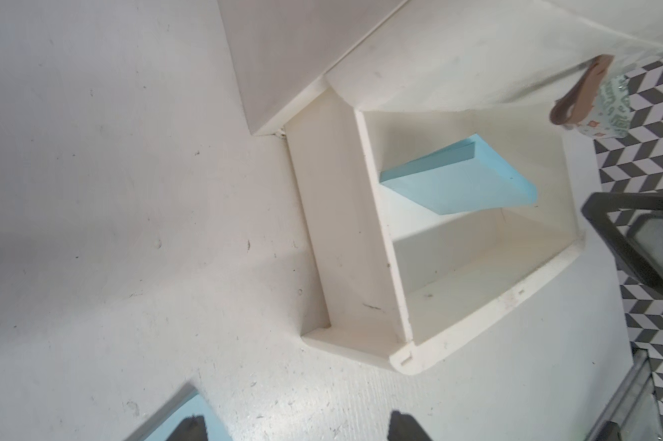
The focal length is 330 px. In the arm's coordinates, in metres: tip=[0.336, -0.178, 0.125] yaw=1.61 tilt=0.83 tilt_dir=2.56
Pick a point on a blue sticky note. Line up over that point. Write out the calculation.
Blue sticky note: pixel (460, 179)
Spot straight below the gripper: (181, 362)
Gap right in the image ≈ 0.158 m
Gap up in the image ≈ 0.105 m
Image right, in the arm's axes = (cos(yaw), sin(yaw)) = (cos(1.61), sin(1.61)) = (-0.039, 0.999)
Image up, in the arm's axes = (-sin(yaw), cos(yaw)) = (-0.999, -0.039)
Move = gap right × image right + gap up × image up = 0.158 × (-0.039, 0.999) + 0.105 × (-0.999, -0.039) = (-0.111, 0.154) m
Goal = tip + move = (0.336, -0.178) + (-0.111, 0.154) = (0.225, -0.024) m
Distance to move = √((-0.111)² + 0.154²) = 0.190 m
Lined up before the move (within 0.02 m)? 0.190 ≥ 0.02, so no
